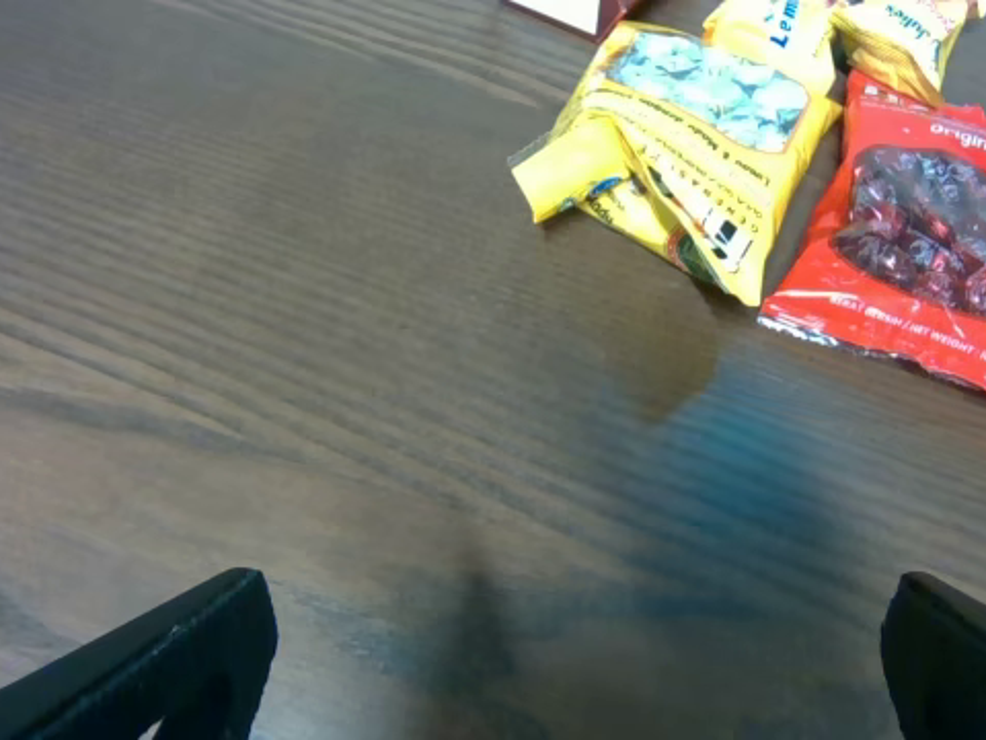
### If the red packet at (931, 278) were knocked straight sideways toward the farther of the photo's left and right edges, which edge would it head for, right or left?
Left.

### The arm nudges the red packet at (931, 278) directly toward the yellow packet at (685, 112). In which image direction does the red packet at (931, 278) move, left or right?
Left.

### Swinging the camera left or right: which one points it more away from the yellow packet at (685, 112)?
Left.

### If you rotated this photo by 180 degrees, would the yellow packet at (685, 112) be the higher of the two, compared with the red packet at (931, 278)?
No.

